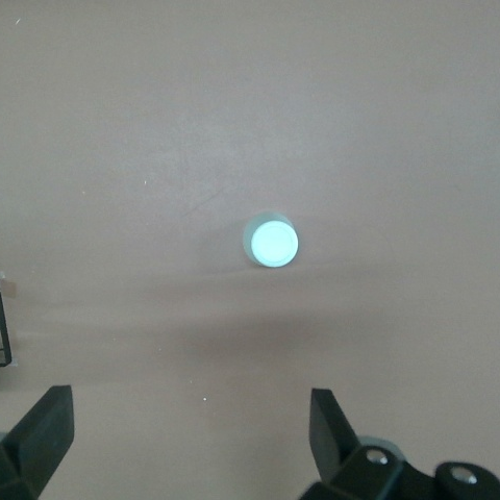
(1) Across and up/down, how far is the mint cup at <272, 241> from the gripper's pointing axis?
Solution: 0.073 m to the right, 0.035 m up.
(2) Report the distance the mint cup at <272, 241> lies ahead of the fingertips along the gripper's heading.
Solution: 0.322 m.
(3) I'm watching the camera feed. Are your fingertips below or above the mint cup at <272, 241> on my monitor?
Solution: Below.
